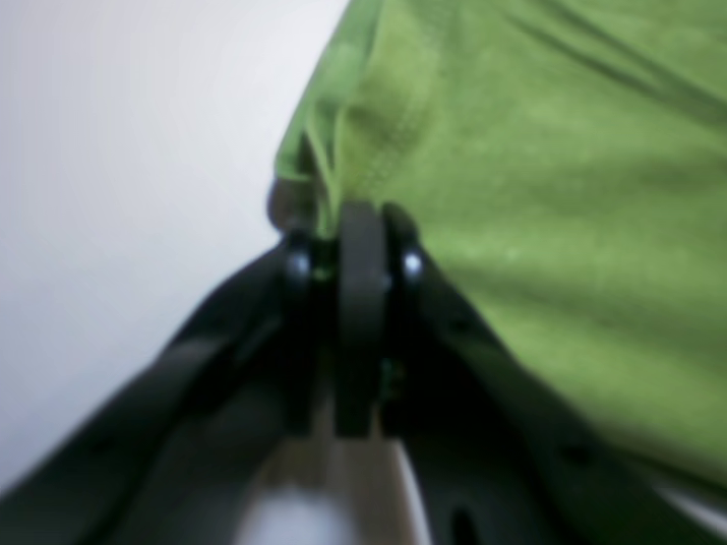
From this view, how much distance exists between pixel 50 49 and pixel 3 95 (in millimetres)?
18

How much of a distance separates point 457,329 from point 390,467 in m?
0.054

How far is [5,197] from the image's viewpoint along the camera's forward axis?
13.7 centimetres

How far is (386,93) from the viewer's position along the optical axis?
0.146 meters

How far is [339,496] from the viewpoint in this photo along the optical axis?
12.6 cm

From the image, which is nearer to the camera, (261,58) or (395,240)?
(395,240)

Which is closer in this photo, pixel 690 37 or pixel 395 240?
pixel 395 240

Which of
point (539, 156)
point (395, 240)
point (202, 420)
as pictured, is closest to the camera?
point (202, 420)

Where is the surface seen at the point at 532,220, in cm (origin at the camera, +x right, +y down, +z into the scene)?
(4.4, -1.4, 14.7)

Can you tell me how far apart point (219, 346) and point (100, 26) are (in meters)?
0.124

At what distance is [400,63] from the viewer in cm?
15.0

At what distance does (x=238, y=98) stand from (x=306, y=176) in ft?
0.111

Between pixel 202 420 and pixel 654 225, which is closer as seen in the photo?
pixel 202 420

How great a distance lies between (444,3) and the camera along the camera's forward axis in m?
0.161

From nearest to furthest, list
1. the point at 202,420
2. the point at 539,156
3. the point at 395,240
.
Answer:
the point at 202,420 → the point at 395,240 → the point at 539,156

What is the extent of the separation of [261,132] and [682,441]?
13.4 cm

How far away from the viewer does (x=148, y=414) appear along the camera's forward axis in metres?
0.065

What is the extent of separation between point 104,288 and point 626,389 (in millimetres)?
132

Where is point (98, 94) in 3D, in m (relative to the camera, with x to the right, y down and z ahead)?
(-0.073, -0.049, 0.148)

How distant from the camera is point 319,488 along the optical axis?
12.6 cm

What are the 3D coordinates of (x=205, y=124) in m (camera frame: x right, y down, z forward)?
(-0.043, -0.040, 0.149)

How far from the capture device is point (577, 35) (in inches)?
6.56

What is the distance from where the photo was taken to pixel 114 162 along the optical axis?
0.470 feet
